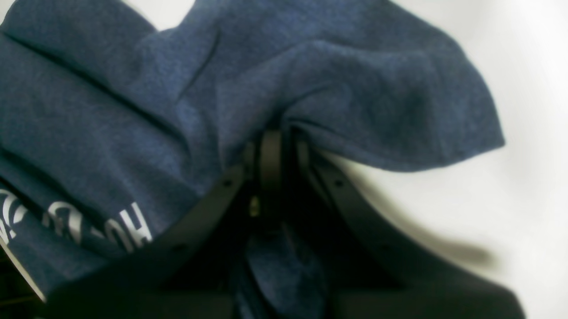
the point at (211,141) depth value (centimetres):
12.3
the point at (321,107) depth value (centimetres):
10.3
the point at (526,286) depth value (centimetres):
8.9
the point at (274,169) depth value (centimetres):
9.5
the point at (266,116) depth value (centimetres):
11.1
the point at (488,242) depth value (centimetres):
9.2
